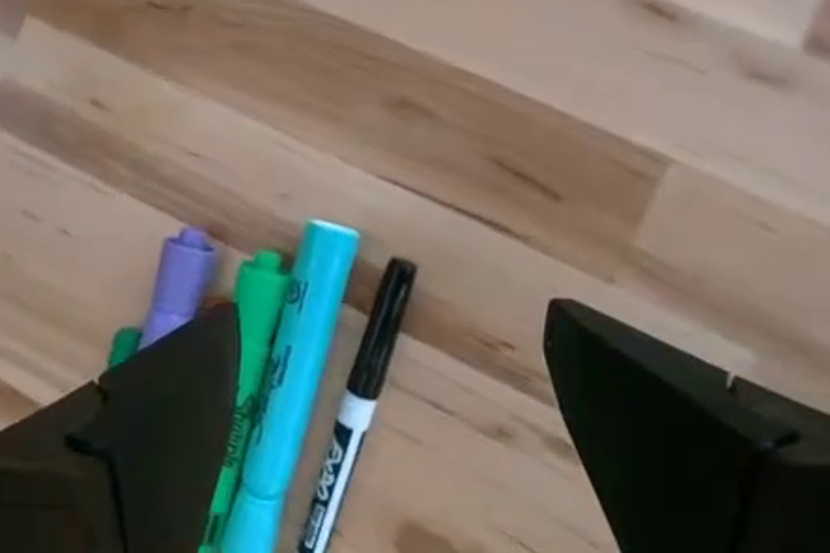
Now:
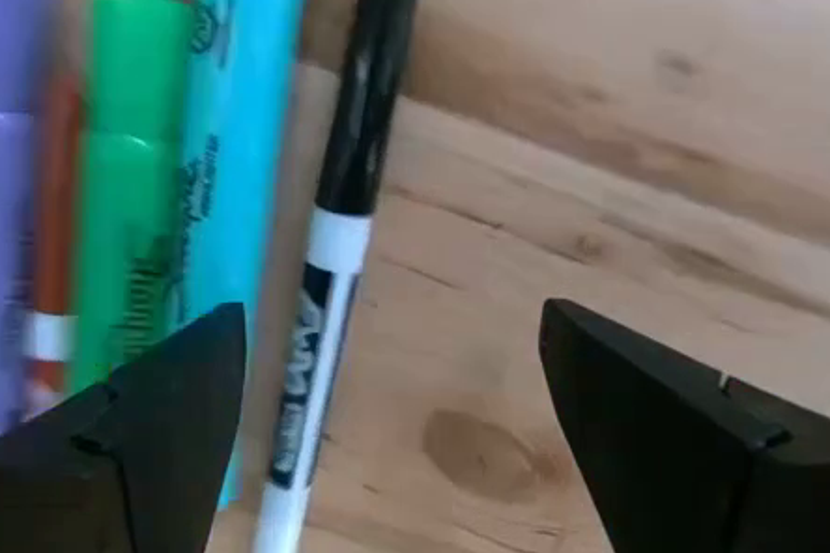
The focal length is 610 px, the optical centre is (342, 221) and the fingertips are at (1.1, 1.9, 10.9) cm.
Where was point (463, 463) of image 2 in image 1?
out of view
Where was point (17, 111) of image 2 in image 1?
[186, 316]
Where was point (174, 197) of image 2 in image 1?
[264, 375]
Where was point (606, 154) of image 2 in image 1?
[514, 379]
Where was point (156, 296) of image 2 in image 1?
[243, 427]
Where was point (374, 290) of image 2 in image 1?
[377, 443]
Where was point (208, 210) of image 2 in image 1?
[281, 382]
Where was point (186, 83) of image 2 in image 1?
[280, 317]
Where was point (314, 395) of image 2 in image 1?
[333, 501]
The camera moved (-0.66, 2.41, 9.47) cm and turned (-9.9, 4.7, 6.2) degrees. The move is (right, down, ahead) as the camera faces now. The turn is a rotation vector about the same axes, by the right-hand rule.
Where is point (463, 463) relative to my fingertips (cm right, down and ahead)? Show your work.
Match in image 1: out of view, so can't triangulate
Depth ≈ 13.3 cm
Right of the camera = (x − centre x) × depth ÷ focal length = (463 − 342) × 13.3 ÷ 610 = 2.6 cm
Down from the camera = (y − centre y) × depth ÷ focal length = (463 − 221) × 13.3 ÷ 610 = 5.3 cm
Offset = (right, down, depth) − fingertips = (2.6, 5.3, 13.3) − (1.1, 1.9, 10.9) = (1.5, 3.4, 2.4) cm
Would the fingertips close on that exact spot? no
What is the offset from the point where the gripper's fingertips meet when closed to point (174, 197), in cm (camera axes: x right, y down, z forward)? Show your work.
Match in image 1: (264, 375)
Lens distortion: small
With the camera's turn undone = (264, 375) rotated by (9.9, -4.7, -6.2) degrees = (227, 278)
Shift in y = 278 − 197 = 81 px
Pixels from centre = 278 − 221 = 57 px
Depth = (focal length × move down − pixels from centre × move ahead) ÷ shift = (610 × 2.41 − 57 × 9.47) ÷ 81 = (1470.1 − 539.79) ÷ 81 = 930.31 ÷ 81 = 11.5 cm
Right of the camera = (x − centre x) × depth ÷ focal length = (174 − 342) × 11.5 ÷ 610 = -3.2 cm
Down from the camera = (y − centre y) × depth ÷ focal length = (197 − 221) × 11.5 ÷ 610 = -0.5 cm
Offset = (right, down, depth) − fingertips = (-3.2, -0.5, 11.5) − (1.1, 1.9, 10.9) = (-4.3, -2.4, 0.6) cm
Would the fingertips close on that exact spot? no
